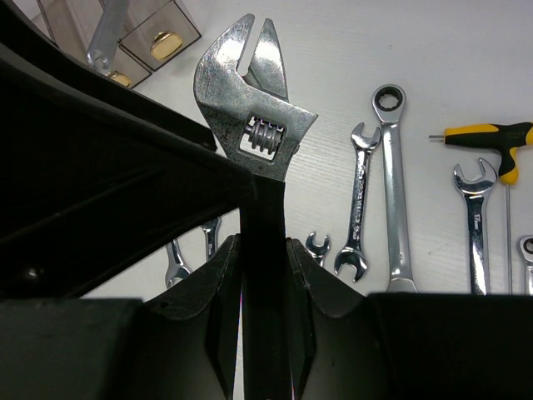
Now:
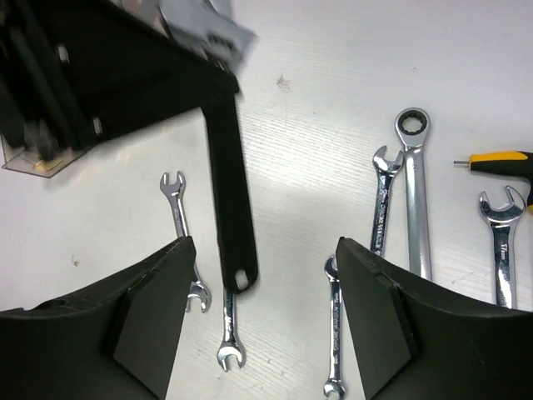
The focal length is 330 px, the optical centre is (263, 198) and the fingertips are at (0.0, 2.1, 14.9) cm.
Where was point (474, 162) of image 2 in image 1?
[448, 135]
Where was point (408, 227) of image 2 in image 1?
[386, 201]
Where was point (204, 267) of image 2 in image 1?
[187, 249]
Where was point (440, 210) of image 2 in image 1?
[417, 183]
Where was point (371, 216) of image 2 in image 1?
[350, 192]
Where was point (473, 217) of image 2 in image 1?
[448, 189]
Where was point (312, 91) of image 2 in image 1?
[290, 70]
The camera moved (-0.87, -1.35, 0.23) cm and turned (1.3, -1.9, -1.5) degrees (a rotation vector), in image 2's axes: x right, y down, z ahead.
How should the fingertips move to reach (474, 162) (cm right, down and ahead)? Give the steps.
Match in image 1: (448, 135)
Lens distortion: small
Corrected for the turn = (448, 135) rotated by (-1.3, 1.9, 1.5) degrees = (463, 147)
Disparity in y = 147 - 162 = -15 px
Pixels from centre = 147 - 198 = -51 px
Depth = (focal length * move down - pixels from centre * move ahead) / disparity = (330 * (-1.35) - (-51) * 0.23) / (-15) = (-445.5 - (-11.73)) / (-15) = -433.77 / (-15) = 28.9 cm
Right of the camera: about 18.7 cm
Down from the camera: about -3.3 cm
Offset = (right, down, depth) - fingertips = (18.7, -3.3, 28.9) - (0.0, 2.1, 14.9) = (18.7, -5.4, 14.0) cm
Is that point where the fingertips would close? no
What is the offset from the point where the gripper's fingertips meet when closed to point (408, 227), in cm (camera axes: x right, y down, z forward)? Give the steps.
Match in image 1: (386, 201)
Lens distortion: small
Corrected for the turn = (386, 201) rotated by (-1.3, 1.9, 1.5) degrees = (398, 212)
Disparity in y = 212 - 227 = -15 px
Pixels from centre = 212 - 198 = 14 px
Depth = (focal length * move down - pixels from centre * move ahead) / disparity = (330 * (-1.35) - 14 * 0.23) / (-15) = (-445.5 - 3.22) / (-15) = -448.72 / (-15) = 29.9 cm
Right of the camera: about 13.3 cm
Down from the camera: about 2.6 cm
Offset = (right, down, depth) - fingertips = (13.3, 2.6, 29.9) - (0.0, 2.1, 14.9) = (13.3, 0.5, 15.0) cm
Is that point where the fingertips would close? no
